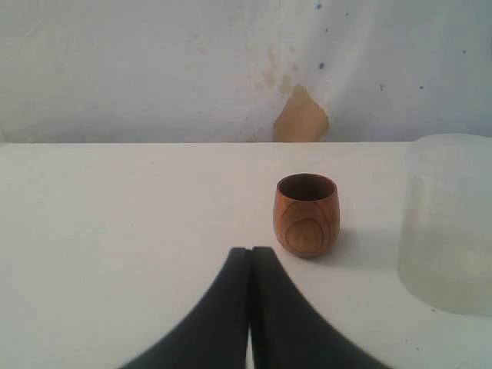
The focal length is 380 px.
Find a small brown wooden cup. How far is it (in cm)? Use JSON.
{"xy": [306, 211], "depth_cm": 39.5}
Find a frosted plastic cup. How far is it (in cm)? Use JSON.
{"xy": [444, 255], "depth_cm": 33.8}
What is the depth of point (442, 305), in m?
0.354
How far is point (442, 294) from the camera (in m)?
0.355
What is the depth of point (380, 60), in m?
0.698
